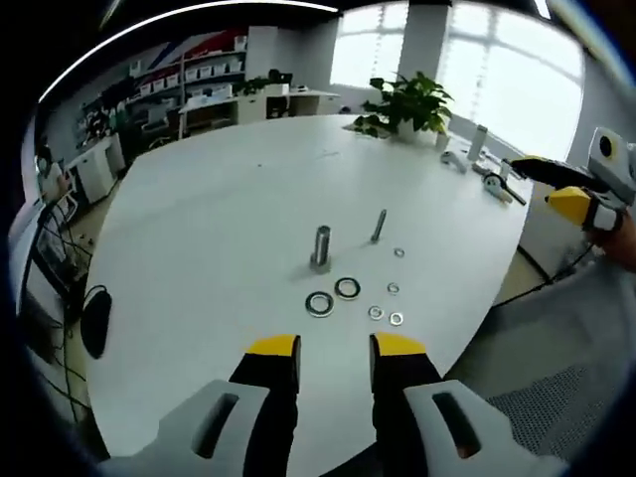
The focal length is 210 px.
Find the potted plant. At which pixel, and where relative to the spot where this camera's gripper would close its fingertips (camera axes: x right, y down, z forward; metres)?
(405, 99), offset (0.317, -0.668, 0.593)

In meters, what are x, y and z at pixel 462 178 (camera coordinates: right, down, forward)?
(0.494, -0.245, 0.667)

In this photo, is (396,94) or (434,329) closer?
(434,329)

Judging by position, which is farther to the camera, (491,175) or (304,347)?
(491,175)

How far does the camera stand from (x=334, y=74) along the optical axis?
3.24 meters

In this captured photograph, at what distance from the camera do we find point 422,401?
47 mm

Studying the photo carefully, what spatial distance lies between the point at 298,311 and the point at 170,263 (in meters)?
0.23

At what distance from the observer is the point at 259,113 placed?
8.002 ft

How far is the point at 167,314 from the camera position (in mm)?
203

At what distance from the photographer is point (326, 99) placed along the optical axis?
9.037ft

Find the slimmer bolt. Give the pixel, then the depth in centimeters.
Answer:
(380,225), 32.5 centimeters

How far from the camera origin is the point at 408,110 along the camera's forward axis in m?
0.72

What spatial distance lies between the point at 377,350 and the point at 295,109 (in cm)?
412.5

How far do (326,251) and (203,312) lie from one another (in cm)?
18.3

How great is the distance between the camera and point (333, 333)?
22.9cm

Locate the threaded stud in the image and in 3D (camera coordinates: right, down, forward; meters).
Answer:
(321, 246), at (-0.015, 0.006, 0.265)

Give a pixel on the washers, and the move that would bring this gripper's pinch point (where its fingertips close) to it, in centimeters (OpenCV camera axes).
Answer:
[319, 303], offset (-1.5, 2.6, 13.1)

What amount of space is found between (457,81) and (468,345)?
9.084 feet

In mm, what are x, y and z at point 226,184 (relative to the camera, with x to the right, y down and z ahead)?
(-253, -137, 437)

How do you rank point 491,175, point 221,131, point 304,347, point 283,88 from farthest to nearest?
point 283,88 → point 221,131 → point 491,175 → point 304,347

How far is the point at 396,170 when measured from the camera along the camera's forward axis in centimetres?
58.9
